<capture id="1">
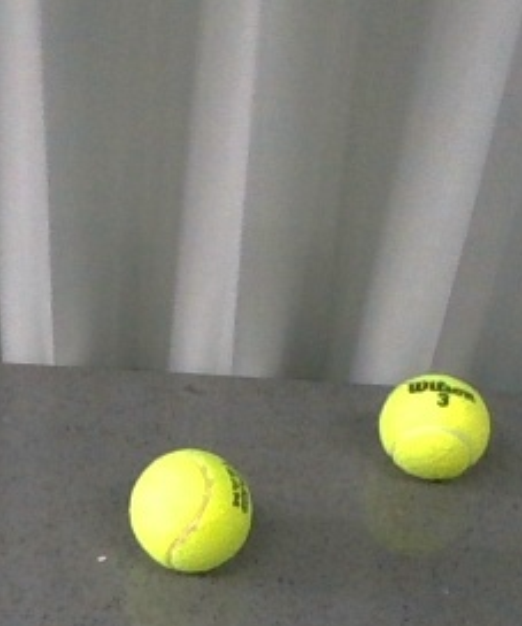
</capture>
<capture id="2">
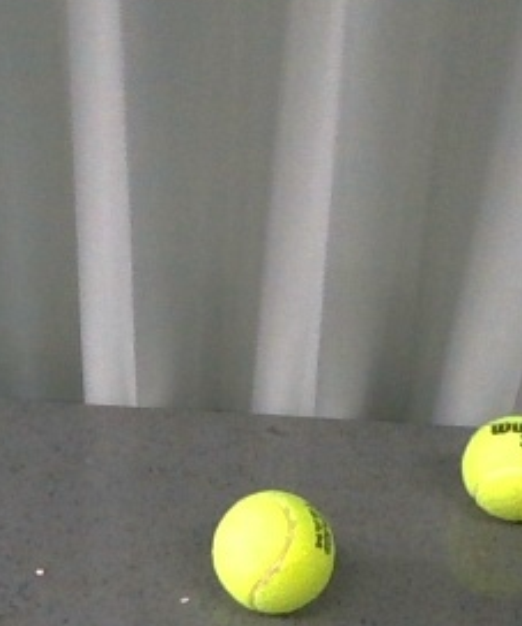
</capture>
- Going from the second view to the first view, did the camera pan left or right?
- right
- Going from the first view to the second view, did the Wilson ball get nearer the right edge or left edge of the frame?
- right edge
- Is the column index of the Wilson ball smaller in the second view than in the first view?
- no
